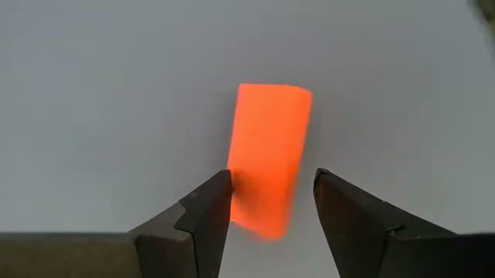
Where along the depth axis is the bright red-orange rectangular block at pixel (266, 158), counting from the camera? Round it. 10 cm
